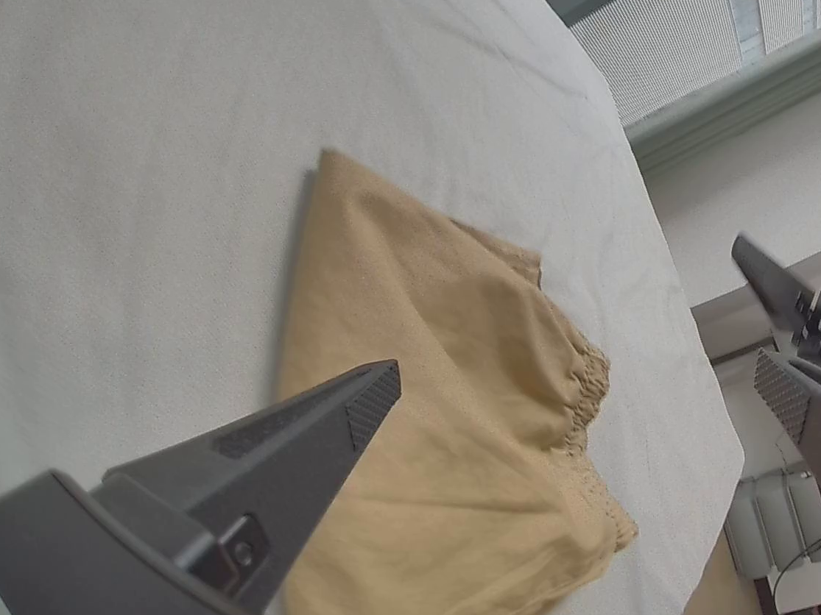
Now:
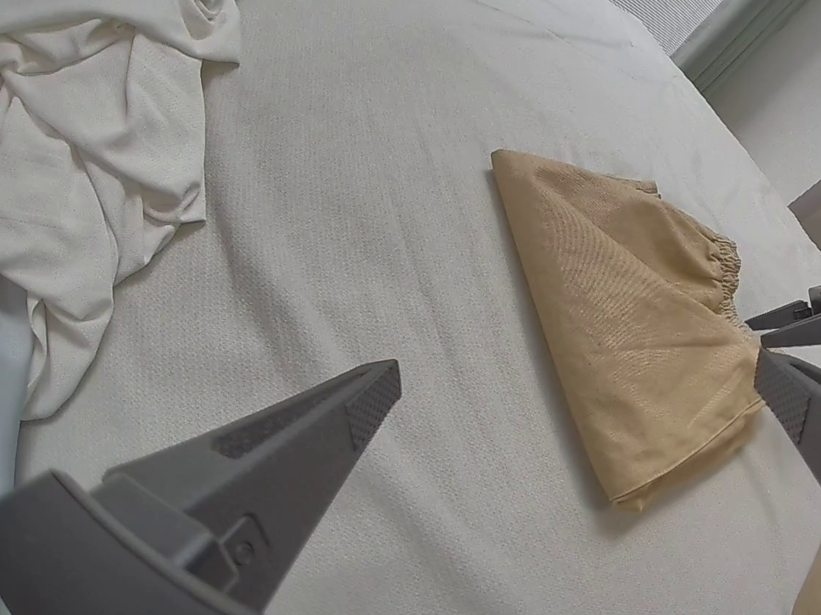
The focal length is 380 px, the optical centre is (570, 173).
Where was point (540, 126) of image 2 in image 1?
[421, 142]
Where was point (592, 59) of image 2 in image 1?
[531, 95]
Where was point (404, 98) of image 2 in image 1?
[251, 41]
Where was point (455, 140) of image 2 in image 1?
[287, 117]
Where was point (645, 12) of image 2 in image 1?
[612, 75]
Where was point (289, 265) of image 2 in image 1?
out of view
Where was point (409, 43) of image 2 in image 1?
out of view
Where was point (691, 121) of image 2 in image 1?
[616, 197]
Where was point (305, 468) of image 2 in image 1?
on the gripper
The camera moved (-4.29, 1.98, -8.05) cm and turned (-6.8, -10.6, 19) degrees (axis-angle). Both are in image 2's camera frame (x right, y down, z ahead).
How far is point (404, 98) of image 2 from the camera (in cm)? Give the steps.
In image 1: (251, 41)
Lens distortion: too large to triangulate
Depth ≈ 28.8 cm
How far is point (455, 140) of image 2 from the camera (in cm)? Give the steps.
In image 1: (287, 117)
Lens distortion: too large to triangulate
Depth ≈ 29.8 cm
